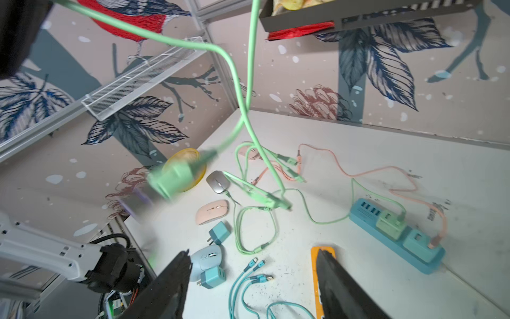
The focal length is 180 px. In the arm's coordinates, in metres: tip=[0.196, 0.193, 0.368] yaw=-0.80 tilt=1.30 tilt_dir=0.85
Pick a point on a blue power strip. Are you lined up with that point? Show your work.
Blue power strip: at (383, 237)
Where the gripper would land if lowered vertically: below the picture
Offset right in the picture ≈ 0.180 m
Offset up in the picture ≈ 0.132 m
Picture right, in the arm's axes = (cos(yaw), sin(yaw)) = (cos(-0.80), sin(-0.80)) = (0.697, -0.717)
Picture up, in the arm's axes = (-sin(yaw), cos(yaw)) = (0.717, 0.697)
Move = offset right · picture right + offset up · picture up = 0.180 · (0.697, -0.717) + 0.132 · (0.717, 0.697) = (0.220, -0.037) m
Target = tip + move = (0.196, 0.193) + (0.220, -0.037) = (0.416, 0.156) m
Length of the move = √(0.220² + (-0.037)²) = 0.223 m
Lined up (within 0.02 m)? 0.223 ≥ 0.02, so no
